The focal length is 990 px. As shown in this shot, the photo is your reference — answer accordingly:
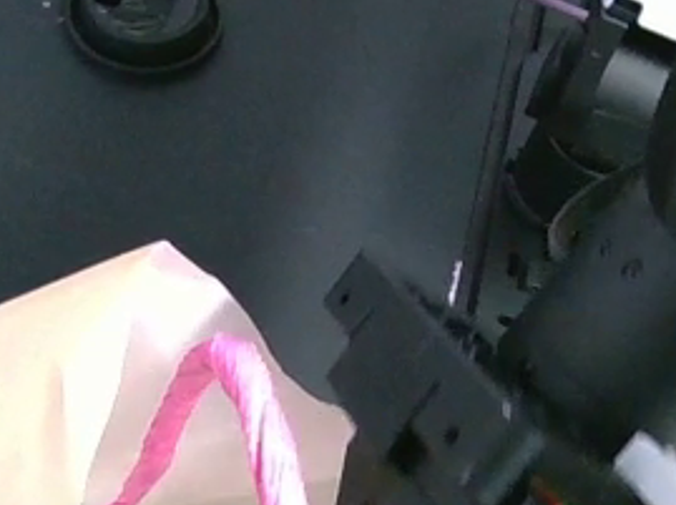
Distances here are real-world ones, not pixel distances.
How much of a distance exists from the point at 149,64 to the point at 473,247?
0.673 ft

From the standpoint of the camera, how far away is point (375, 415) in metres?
0.158

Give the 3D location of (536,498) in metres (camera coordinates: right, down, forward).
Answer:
(0.028, 0.035, 0.138)

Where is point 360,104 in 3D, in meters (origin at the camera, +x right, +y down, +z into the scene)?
(0.013, -0.084, 0.570)

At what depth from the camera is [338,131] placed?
55.7 centimetres

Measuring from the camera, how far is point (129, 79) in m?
0.551

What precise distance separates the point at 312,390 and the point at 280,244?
0.270ft

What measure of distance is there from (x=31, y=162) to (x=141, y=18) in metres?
0.105

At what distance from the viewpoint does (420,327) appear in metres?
0.157

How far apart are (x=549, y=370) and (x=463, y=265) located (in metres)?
0.359

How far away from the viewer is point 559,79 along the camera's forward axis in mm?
440

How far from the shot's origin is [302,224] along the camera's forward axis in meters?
0.520

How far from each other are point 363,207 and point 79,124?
6.23 inches

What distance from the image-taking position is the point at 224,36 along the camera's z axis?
0.580 m

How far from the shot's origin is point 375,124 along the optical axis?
1.850ft

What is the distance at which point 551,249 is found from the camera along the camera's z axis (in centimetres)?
51.9

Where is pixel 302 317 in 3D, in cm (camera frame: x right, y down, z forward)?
(-1.8, 3.3, 49.1)
